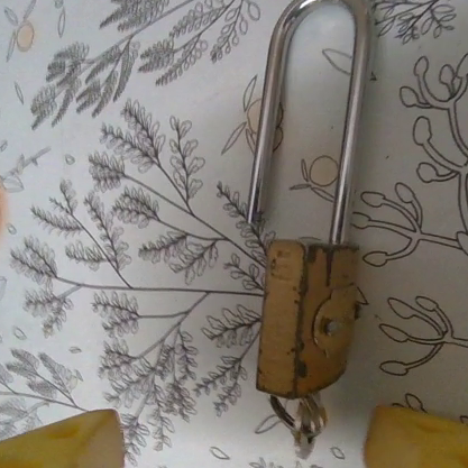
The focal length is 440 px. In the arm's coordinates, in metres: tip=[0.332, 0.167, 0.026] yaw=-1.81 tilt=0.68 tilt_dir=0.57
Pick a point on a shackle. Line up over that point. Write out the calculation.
Shackle: at (361, 33)
Going straight down, the gripper lands at: (277, 412)
Error right in the image: about 0.023 m
Error up in the image: about 0.084 m
Image right, in the arm's axes = (cos(yaw), sin(yaw)) = (cos(-1.81), sin(-1.81)) = (-0.237, -0.972)
Image up, in the arm's axes = (-sin(yaw), cos(yaw)) = (0.972, -0.237)
Move = error right * image right + error up * image up = 0.023 * (-0.237, -0.972) + 0.084 * (0.972, -0.237) = (0.076, -0.042) m
Target = tip + move = (0.332, 0.167) + (0.076, -0.042) = (0.408, 0.125) m
Distance to move = sqrt(0.076^2 + (-0.042)^2) = 0.087 m
Already lined up (within 0.02 m)? 0.087 >= 0.02, so no
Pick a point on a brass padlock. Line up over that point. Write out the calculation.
Brass padlock: at (310, 288)
Going straight down, the gripper lands at: (277, 412)
Error right in the image: about 0.016 m
Error up in the image: about 0.031 m
Image right, in the arm's axes = (cos(yaw), sin(yaw)) = (cos(-1.81), sin(-1.81)) = (-0.237, -0.972)
Image up, in the arm's axes = (-sin(yaw), cos(yaw)) = (0.972, -0.237)
Move = error right * image right + error up * image up = 0.016 * (-0.237, -0.972) + 0.031 * (0.972, -0.237) = (0.026, -0.023) m
Target = tip + move = (0.332, 0.167) + (0.026, -0.023) = (0.358, 0.144) m
Distance to move = sqrt(0.026^2 + (-0.023)^2) = 0.035 m
Already lined up (within 0.02 m)? 0.035 >= 0.02, so no
